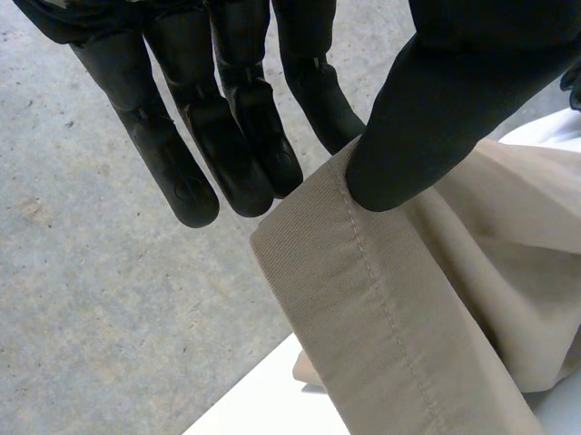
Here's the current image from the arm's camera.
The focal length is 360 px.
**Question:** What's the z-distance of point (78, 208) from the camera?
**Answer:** 54.0 centimeters or so.

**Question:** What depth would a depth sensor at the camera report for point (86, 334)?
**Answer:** Estimated at 52.7 centimeters.

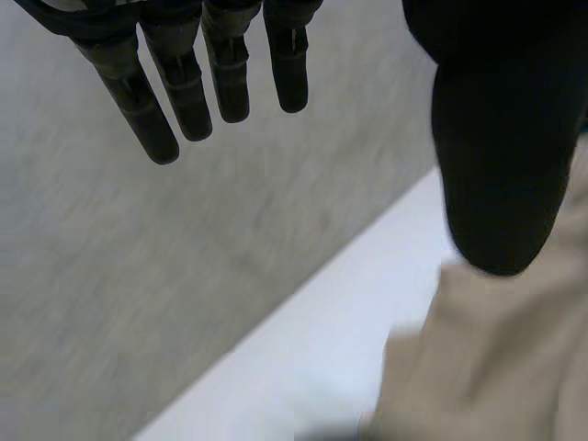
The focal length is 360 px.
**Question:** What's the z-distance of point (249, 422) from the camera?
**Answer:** 38.9 centimeters or so.

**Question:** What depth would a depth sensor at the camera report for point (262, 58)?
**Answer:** Estimated at 67.7 centimeters.

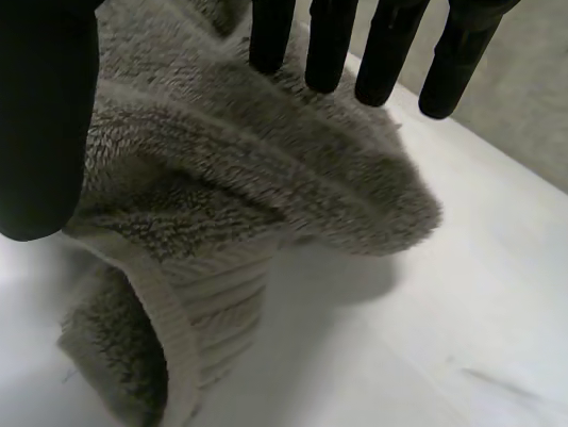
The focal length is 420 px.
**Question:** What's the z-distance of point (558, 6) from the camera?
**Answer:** 55.8 centimeters or so.

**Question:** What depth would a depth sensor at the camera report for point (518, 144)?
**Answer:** Estimated at 61.7 centimeters.

